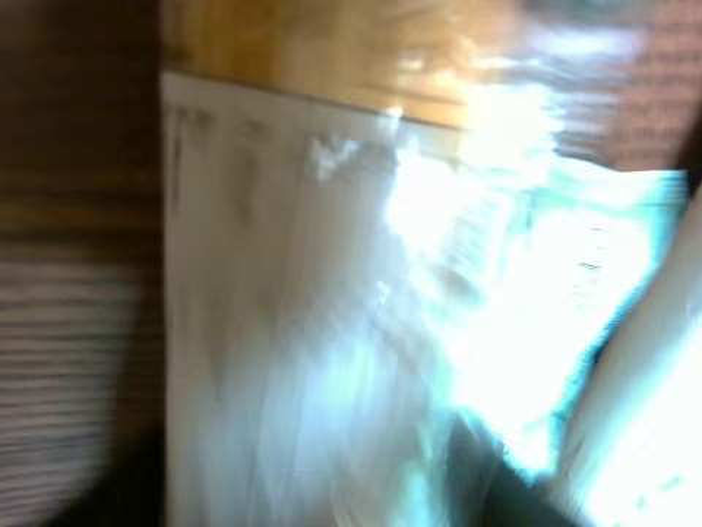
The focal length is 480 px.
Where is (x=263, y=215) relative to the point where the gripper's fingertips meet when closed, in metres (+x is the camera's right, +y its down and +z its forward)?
(-0.010, -0.045, 0.012)

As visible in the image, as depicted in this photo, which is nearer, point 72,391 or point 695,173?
point 72,391

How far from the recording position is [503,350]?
0.462 ft

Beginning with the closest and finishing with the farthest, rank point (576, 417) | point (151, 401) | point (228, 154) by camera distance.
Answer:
point (228, 154) < point (151, 401) < point (576, 417)

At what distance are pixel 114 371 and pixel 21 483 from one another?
0.044m

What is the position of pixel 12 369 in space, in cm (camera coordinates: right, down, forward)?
(-8.4, 2.6, 10.9)

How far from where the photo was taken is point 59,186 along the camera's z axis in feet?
0.322

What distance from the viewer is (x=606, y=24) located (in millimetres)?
129

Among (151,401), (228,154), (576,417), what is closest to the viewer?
(228,154)

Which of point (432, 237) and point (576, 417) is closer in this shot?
point (432, 237)

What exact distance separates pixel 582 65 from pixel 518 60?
0.021 m

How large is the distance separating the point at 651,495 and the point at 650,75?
12.8cm

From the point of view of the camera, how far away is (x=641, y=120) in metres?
0.144

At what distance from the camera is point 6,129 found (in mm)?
91

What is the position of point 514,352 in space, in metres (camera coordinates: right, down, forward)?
(0.047, 0.026, 0.142)

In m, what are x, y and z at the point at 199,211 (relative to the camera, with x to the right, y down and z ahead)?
(-0.034, -0.012, 0.104)

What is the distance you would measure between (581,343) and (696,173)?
0.064 metres

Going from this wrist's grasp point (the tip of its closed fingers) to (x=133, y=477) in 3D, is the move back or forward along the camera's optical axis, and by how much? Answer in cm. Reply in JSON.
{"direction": "back", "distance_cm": 3.1}

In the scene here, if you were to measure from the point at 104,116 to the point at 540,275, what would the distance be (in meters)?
0.117

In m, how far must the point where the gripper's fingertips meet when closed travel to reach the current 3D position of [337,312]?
0.028

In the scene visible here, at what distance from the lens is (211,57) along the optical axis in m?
0.096

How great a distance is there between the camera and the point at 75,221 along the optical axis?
4.02 inches

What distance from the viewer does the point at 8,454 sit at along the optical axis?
0.117 metres

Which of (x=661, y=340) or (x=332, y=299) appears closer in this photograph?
(x=332, y=299)

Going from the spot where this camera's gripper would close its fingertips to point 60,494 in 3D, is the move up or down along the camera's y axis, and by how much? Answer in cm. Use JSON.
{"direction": "down", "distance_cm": 3.2}

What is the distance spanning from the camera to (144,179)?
104 millimetres
